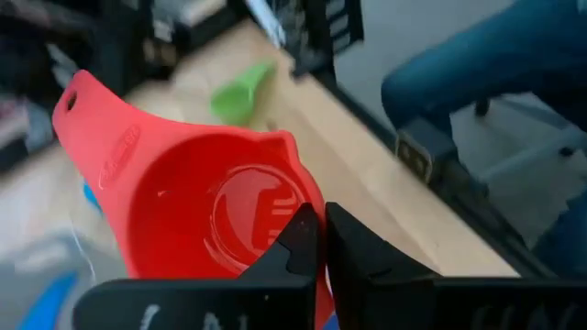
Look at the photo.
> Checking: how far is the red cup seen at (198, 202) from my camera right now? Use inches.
Close to 5.2 in.
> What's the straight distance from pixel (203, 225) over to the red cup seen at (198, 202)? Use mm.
roughly 11 mm
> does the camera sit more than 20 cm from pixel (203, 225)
no
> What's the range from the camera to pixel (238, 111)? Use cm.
Maybe 38.1 cm.
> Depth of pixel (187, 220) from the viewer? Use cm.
13.3 cm, roughly.
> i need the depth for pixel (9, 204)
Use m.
Somewhere near 0.470 m.
